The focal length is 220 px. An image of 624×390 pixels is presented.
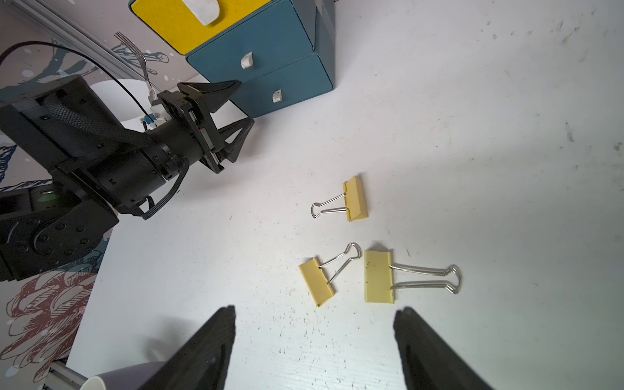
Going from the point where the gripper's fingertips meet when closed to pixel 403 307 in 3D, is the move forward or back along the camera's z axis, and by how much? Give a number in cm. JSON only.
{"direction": "forward", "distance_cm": 14.1}

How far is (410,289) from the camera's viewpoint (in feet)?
0.784

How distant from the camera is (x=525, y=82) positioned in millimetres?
252

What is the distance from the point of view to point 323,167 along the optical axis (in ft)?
1.115

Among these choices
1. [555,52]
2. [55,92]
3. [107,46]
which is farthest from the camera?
[107,46]

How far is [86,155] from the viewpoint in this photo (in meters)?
0.196

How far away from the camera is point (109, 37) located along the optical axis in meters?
0.603

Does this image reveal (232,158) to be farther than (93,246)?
Yes

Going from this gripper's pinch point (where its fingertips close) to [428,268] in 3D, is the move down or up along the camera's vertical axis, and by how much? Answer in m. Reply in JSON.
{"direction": "down", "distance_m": 0.026}

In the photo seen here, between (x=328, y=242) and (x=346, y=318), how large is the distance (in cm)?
8.8

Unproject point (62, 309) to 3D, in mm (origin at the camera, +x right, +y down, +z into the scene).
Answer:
(-600, 260, 524)

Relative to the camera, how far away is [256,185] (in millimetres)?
392

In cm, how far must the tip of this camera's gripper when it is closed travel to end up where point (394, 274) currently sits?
18.4

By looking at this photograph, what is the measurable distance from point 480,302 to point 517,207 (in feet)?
0.317

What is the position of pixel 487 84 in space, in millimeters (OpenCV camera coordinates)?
(216, -125, 270)

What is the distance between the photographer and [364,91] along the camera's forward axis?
1.150 feet

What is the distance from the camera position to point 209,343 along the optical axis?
7.5 cm

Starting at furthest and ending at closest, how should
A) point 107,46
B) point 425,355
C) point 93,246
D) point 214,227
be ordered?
point 107,46 → point 214,227 → point 93,246 → point 425,355

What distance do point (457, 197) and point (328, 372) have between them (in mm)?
236

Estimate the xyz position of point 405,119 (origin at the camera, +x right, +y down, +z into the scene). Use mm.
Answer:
(129, -95, 304)

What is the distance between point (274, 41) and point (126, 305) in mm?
549

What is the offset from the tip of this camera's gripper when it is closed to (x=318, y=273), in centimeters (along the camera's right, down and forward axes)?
(0.7, 4.6, 18.7)

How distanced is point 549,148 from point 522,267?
11.8cm

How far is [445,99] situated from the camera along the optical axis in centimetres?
28.8

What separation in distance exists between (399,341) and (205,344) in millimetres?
75

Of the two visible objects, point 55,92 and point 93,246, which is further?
point 93,246

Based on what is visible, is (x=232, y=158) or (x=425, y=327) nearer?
(x=425, y=327)
